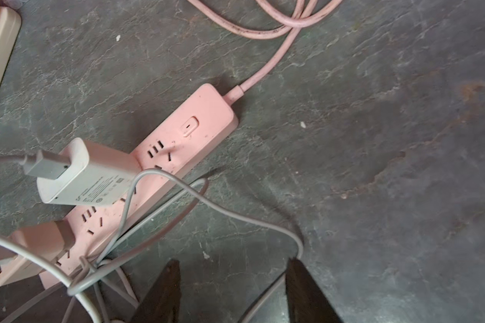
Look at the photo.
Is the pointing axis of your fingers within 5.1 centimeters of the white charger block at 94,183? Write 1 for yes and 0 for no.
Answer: 0
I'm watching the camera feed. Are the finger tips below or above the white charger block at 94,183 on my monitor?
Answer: Below.
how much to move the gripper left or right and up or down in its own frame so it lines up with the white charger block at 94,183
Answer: 10.3 centimeters left, 3.3 centimeters down.
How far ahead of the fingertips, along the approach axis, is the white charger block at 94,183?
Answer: 9.4 centimeters forward.
